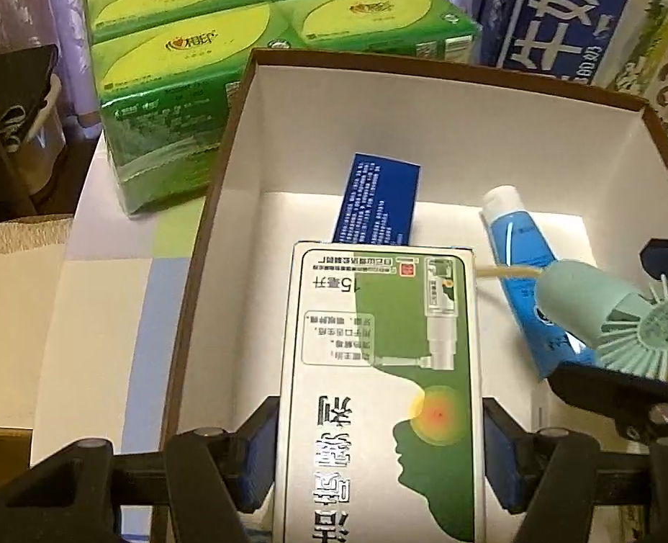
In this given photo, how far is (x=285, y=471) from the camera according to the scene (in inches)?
5.22

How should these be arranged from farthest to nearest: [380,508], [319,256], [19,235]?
1. [19,235]
2. [319,256]
3. [380,508]

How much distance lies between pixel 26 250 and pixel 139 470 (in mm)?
705

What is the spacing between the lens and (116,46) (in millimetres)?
313

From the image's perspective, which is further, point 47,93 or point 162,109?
point 47,93

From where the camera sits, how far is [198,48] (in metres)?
0.314

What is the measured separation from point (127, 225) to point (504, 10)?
0.306m

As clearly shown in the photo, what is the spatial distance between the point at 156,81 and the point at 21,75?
1202 mm

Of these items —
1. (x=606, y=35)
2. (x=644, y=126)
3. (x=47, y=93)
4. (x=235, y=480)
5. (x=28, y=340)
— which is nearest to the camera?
(x=235, y=480)

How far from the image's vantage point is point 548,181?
349 mm

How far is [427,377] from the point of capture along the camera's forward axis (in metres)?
0.144

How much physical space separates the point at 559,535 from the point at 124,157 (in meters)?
0.313

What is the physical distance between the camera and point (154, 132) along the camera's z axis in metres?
0.306

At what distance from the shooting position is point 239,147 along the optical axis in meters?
0.265

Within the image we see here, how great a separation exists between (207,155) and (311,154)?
0.068 m

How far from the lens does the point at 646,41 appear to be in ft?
1.150

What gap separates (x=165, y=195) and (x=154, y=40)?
0.105 meters

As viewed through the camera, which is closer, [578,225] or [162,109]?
[162,109]

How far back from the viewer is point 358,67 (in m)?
0.289

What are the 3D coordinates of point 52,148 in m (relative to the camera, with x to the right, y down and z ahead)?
(-0.781, -0.335, 1.310)

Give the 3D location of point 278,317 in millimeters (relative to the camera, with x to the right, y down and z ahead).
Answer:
(-34, 28, 320)

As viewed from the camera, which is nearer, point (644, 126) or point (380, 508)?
point (380, 508)

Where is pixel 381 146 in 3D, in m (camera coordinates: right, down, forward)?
(0.029, -0.080, 0.336)
